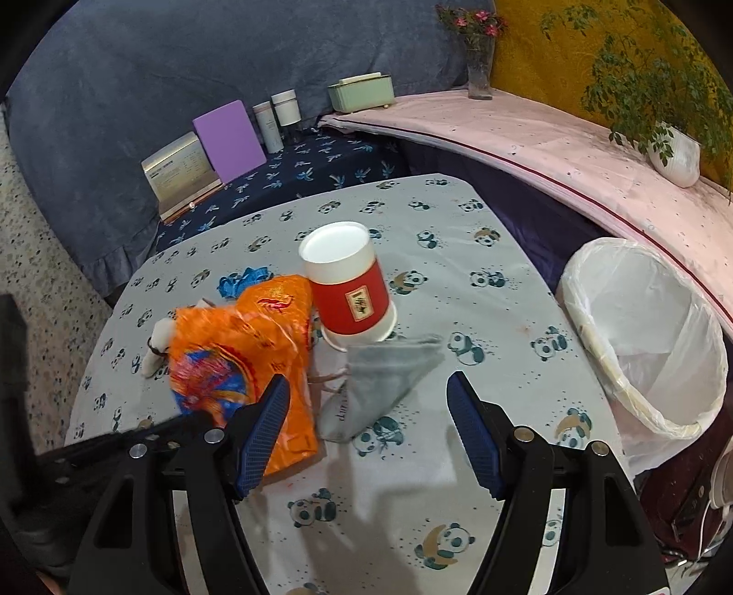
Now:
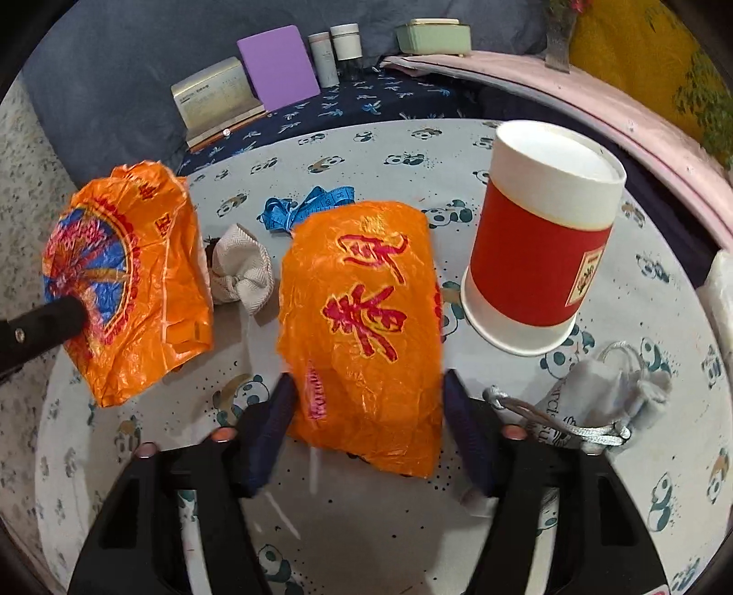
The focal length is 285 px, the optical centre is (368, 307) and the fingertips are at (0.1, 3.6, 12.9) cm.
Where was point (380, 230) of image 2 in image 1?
[278, 295]
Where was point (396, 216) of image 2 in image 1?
[290, 284]
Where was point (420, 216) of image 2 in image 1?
[304, 282]
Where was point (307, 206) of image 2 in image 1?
[243, 281]
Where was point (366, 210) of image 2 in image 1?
[274, 283]
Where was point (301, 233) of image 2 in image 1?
[239, 300]
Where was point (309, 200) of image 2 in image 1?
[244, 276]
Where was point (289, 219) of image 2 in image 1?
[234, 289]
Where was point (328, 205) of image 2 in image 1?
[253, 280]
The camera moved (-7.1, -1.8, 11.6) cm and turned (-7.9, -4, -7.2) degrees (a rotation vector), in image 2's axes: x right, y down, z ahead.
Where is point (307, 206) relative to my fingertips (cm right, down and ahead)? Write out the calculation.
In image 1: (243, 281)
Lens distortion: too large to triangulate
Depth ≈ 18.0 cm
Right of the camera ≈ -4.1 cm
Down from the camera ≈ -6.8 cm
Offset = (right, down, depth) - fingertips = (-4.1, -6.8, 18.0) - (0.1, 3.6, 12.9) = (-4.2, -10.4, 5.1) cm
If I closed now, would that point be between the fingertips? no
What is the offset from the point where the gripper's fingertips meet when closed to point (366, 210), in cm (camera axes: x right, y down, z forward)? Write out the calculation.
In image 1: (274, 283)
Lens distortion: too large to triangulate
Depth ≈ 14.4 cm
Right of the camera ≈ -0.1 cm
Down from the camera ≈ -5.1 cm
Offset = (right, down, depth) - fingertips = (-0.1, -5.1, 14.4) - (0.1, 3.6, 12.9) = (-0.2, -8.7, 1.5) cm
If I closed now, would that point be between the fingertips? no
